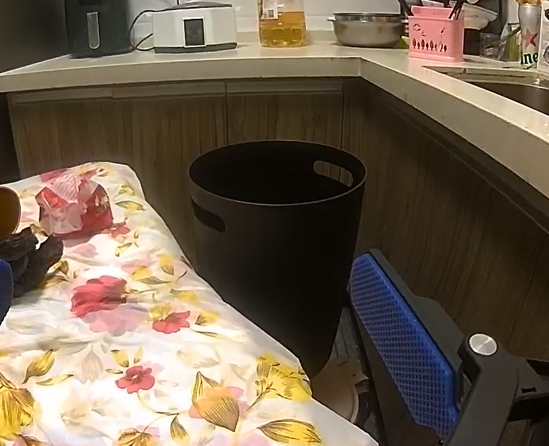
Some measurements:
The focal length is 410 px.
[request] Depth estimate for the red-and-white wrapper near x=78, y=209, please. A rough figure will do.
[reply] 46 cm.
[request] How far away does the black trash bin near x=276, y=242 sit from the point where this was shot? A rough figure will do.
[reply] 44 cm.
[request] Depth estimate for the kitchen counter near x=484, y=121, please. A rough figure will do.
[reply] 44 cm.
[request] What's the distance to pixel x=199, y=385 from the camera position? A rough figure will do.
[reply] 31 cm.
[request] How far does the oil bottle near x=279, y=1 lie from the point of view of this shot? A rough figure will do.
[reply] 117 cm.
